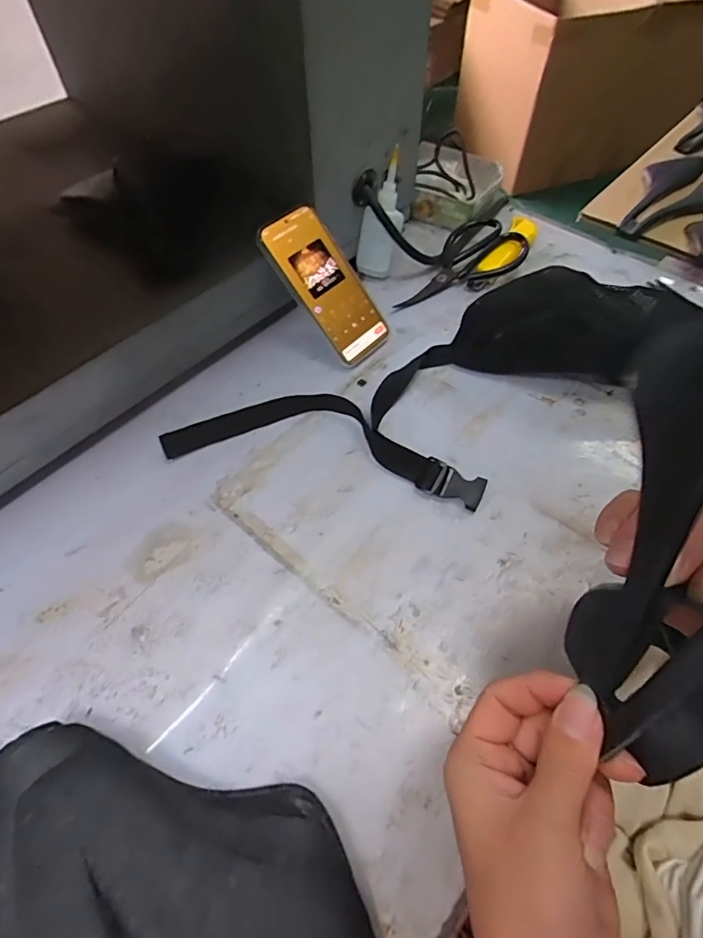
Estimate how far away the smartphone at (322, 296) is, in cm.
52.9
